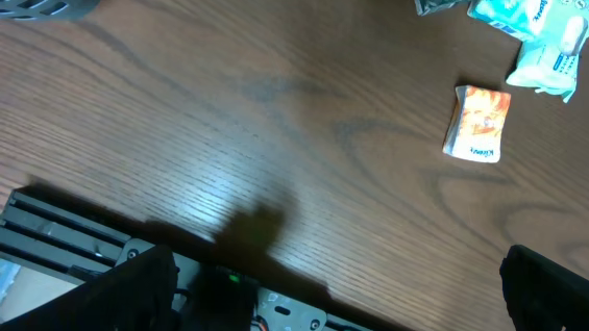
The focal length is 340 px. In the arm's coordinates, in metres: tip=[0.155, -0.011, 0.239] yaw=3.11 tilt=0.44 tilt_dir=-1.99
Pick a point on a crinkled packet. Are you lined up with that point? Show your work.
Crinkled packet: at (483, 105)
Spot straight below the gripper: (292, 166)
Error right in the picture: about 0.187 m
Error up in the picture: about 0.063 m
Picture right, in the arm's axes = (cos(yaw), sin(yaw)) = (cos(3.11), sin(3.11)) = (-1.000, 0.032)
Picture up, in the arm's axes = (-sin(yaw), cos(yaw)) = (-0.032, -1.000)
Move = error right * picture right + error up * picture up = 0.187 * (-1.000, 0.032) + 0.063 * (-0.032, -1.000) = (-0.189, -0.057) m
Target = tip + move = (0.155, -0.011) + (-0.189, -0.057) = (-0.034, -0.068) m
Distance to move = sqrt((-0.189)^2 + (-0.057)^2) = 0.197 m
Lined up (within 0.02 m)? 0.197 >= 0.02, so no
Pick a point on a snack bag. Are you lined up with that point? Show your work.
Snack bag: at (513, 4)
Spot straight below the gripper: (292, 166)
Error right in the picture: about 0.219 m
Error up in the picture: about 0.165 m
Picture right, in the arm's axes = (cos(yaw), sin(yaw)) = (cos(3.11), sin(3.11)) = (-1.000, 0.032)
Picture up, in the arm's axes = (-sin(yaw), cos(yaw)) = (-0.032, -1.000)
Move = error right * picture right + error up * picture up = 0.219 * (-1.000, 0.032) + 0.165 * (-0.032, -1.000) = (-0.224, -0.158) m
Target = tip + move = (0.155, -0.011) + (-0.224, -0.158) = (-0.069, -0.169) m
Distance to move = sqrt((-0.224)^2 + (-0.158)^2) = 0.274 m
Lined up (within 0.02 m)? 0.274 >= 0.02, so no
